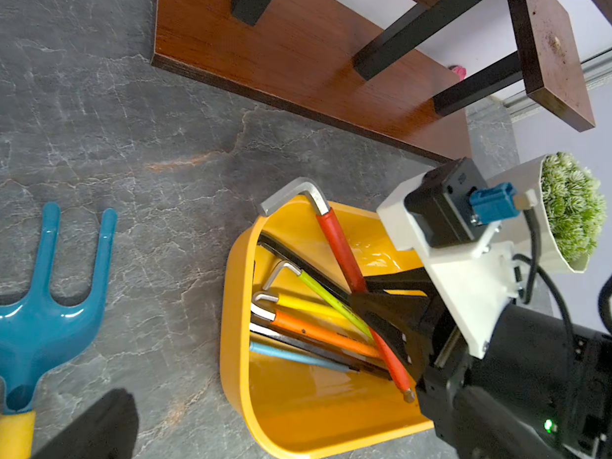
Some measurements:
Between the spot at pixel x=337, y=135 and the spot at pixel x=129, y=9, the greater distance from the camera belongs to the spot at pixel x=337, y=135.
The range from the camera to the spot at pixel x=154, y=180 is 24.7cm.
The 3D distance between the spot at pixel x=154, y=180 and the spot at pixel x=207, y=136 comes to 6.0cm.
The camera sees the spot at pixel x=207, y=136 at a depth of 28.0cm.
